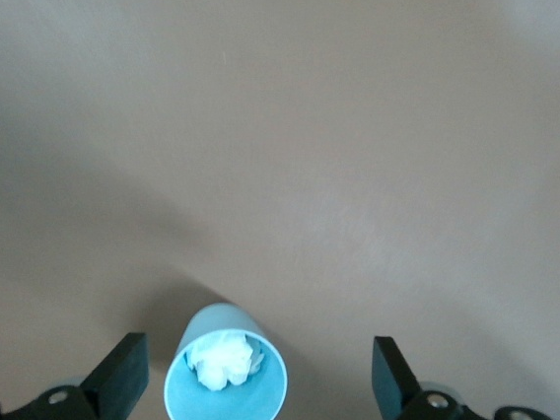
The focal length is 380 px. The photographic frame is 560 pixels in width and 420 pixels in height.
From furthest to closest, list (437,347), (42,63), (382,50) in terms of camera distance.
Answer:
(437,347) → (382,50) → (42,63)

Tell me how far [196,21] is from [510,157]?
11.72 inches

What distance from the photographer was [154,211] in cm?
29.4

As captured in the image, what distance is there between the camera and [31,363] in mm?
287

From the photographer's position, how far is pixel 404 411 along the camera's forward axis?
0.326ft

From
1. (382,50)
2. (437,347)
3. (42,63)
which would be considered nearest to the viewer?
(42,63)

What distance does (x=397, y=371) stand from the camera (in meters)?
0.121

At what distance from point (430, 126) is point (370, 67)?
0.242 ft

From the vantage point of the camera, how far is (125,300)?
0.970 ft

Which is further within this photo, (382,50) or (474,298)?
(474,298)

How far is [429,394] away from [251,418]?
0.620 feet

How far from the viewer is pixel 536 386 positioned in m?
0.375

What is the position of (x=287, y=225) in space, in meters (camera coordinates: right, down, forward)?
(0.006, 0.013, 0.315)

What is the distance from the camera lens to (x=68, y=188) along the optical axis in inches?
11.08

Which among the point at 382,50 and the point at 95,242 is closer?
the point at 95,242

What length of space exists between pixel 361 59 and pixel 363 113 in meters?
0.044

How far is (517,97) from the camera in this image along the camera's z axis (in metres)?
0.345

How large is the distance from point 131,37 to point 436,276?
0.320 m

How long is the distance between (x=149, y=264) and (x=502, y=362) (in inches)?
13.47

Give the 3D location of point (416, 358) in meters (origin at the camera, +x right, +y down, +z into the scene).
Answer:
(0.126, 0.136, 0.347)

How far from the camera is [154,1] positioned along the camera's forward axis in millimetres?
282

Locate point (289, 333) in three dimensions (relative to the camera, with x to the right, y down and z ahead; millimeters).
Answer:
(8, 105, 322)

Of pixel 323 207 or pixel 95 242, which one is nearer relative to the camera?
pixel 95 242
